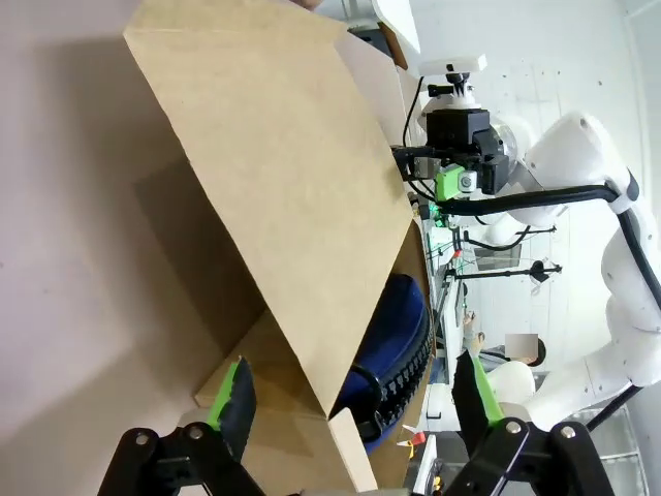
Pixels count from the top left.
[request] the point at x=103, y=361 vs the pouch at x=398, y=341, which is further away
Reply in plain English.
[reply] Of the point at x=103, y=361 and the pouch at x=398, y=341, the camera is farther from the pouch at x=398, y=341.
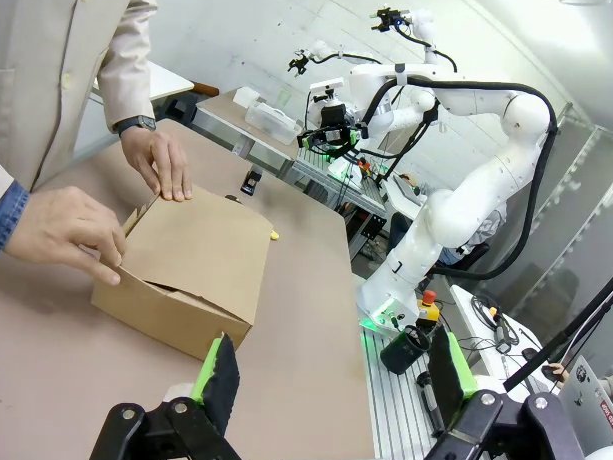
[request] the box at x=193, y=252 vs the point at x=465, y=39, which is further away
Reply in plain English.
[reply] Of the box at x=193, y=252 and the point at x=465, y=39, the camera is farther from the point at x=465, y=39.
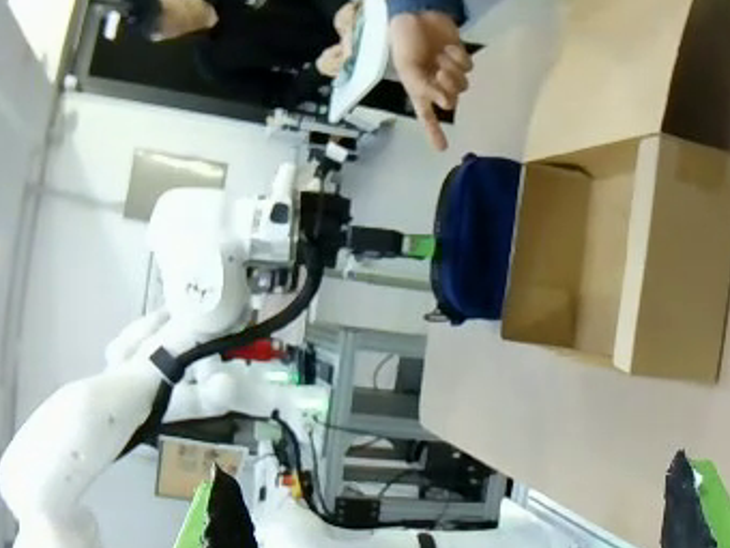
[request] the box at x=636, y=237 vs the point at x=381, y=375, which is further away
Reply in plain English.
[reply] Of the box at x=636, y=237 and the point at x=381, y=375, the camera is farther from the point at x=381, y=375.
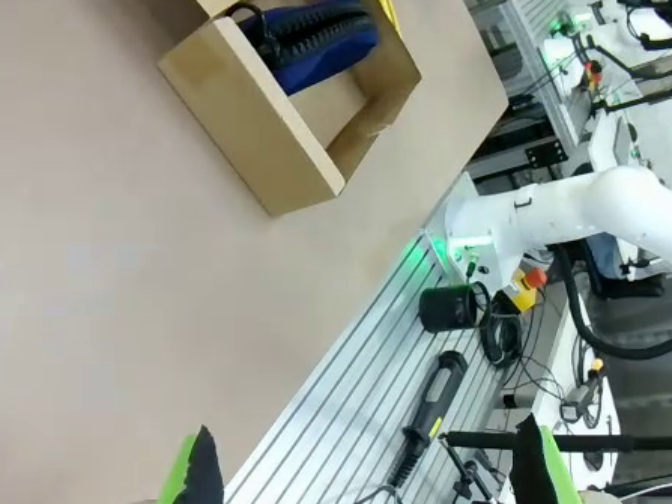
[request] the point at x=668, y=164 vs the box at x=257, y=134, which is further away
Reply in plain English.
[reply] Of the point at x=668, y=164 and the box at x=257, y=134, the camera is farther from the point at x=668, y=164.
